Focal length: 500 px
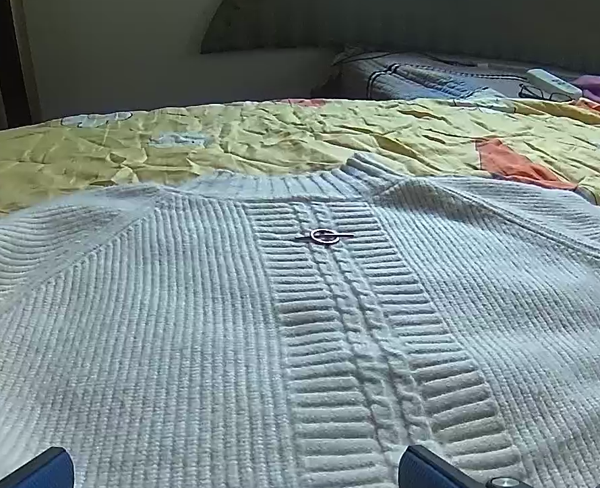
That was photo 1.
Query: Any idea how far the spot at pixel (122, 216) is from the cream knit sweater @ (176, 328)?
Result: 13.3 cm
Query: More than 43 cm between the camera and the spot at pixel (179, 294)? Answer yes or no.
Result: no
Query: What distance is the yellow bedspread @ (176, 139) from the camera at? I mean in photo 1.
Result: 55.5 cm
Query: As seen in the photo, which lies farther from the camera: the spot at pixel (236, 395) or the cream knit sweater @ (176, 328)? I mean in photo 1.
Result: the cream knit sweater @ (176, 328)
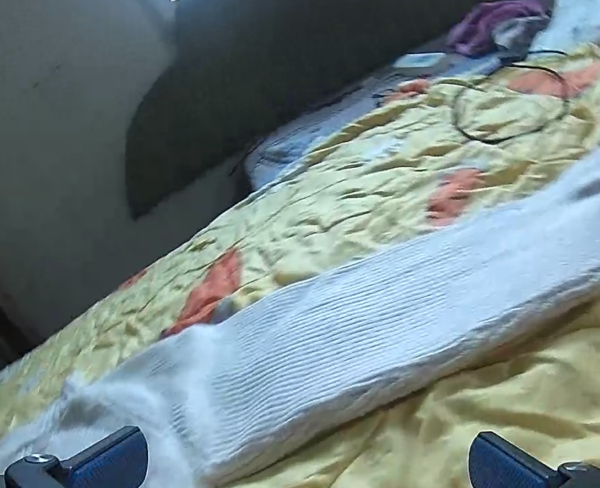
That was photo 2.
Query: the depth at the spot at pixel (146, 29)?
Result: 139.4 cm
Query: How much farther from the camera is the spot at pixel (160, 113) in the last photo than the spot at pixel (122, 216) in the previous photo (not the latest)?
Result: 112.2 cm
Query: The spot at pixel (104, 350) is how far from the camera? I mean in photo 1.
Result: 22.1 cm
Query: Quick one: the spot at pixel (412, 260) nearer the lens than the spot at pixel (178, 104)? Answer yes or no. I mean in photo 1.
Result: yes
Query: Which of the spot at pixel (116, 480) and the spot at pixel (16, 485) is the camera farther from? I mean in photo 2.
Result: the spot at pixel (116, 480)
